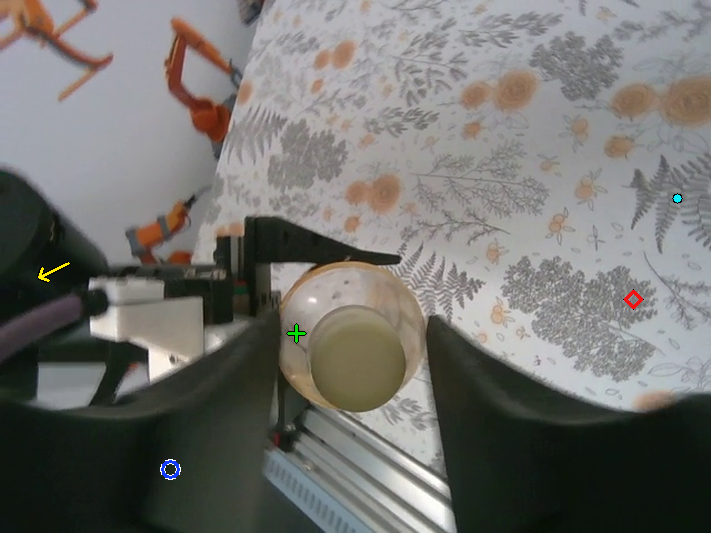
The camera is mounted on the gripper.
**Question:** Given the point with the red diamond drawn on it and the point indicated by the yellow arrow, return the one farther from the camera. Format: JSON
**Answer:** {"answer": "point with the red diamond drawn on it"}

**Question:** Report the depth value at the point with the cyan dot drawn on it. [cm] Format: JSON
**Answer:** {"answer_cm": 33.2}

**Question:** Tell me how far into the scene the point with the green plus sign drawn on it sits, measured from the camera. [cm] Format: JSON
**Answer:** {"answer_cm": 16.2}

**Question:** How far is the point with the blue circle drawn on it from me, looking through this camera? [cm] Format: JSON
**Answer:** {"answer_cm": 6.2}

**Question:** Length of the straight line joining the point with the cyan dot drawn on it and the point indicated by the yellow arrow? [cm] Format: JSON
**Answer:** {"answer_cm": 40.8}

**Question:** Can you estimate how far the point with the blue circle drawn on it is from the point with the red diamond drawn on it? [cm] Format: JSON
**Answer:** {"answer_cm": 37.0}

